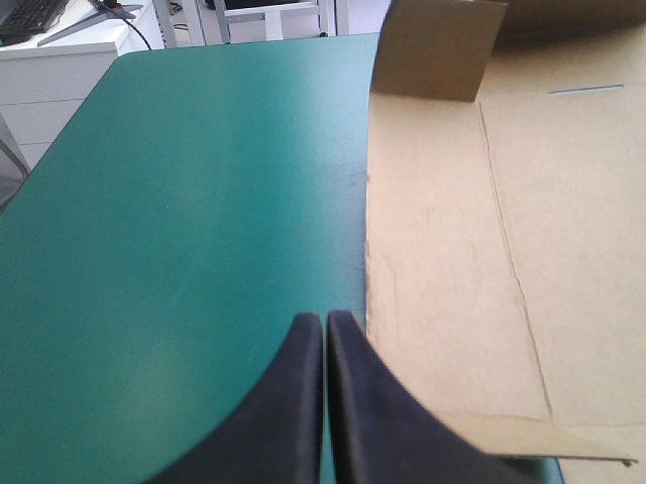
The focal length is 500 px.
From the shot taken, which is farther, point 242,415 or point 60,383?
point 60,383

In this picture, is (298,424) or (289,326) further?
(289,326)

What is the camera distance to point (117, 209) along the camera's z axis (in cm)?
45.2

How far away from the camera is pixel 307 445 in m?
0.067

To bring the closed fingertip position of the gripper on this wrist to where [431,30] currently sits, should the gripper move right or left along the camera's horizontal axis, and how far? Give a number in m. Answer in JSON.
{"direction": "right", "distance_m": 0.070}

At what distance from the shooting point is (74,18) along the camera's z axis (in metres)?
1.506

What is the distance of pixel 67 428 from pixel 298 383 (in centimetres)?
27.2

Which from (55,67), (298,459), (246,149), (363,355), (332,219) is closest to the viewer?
(298,459)

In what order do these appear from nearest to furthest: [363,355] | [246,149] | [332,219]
[363,355] < [332,219] < [246,149]

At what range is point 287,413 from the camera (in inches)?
2.94

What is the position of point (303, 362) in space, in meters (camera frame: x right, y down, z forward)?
(-0.003, 0.027, 0.091)

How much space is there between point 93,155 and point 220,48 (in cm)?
28.7

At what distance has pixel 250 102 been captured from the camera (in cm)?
59.3

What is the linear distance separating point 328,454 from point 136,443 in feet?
0.356

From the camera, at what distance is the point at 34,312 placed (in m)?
0.365

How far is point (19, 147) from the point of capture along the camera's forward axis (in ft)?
5.057

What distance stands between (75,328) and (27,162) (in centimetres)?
145.5

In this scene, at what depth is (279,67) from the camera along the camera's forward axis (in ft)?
2.185

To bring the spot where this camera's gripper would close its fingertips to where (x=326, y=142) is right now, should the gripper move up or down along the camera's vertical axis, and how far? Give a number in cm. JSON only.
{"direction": "up", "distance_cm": 10.9}

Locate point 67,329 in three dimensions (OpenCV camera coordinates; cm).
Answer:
(-17.5, 7.8, 35.1)

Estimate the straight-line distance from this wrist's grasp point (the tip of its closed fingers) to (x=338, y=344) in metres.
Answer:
0.023

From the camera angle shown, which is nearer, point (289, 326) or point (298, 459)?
point (298, 459)

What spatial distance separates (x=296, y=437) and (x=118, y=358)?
29.7 centimetres

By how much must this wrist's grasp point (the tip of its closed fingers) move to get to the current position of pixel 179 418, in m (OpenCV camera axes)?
(-0.083, 0.086, 0.174)

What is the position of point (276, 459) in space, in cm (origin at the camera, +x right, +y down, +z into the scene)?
(-0.5, 3.0, 6.3)

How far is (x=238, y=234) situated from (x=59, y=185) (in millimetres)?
204

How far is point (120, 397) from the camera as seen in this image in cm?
30.7
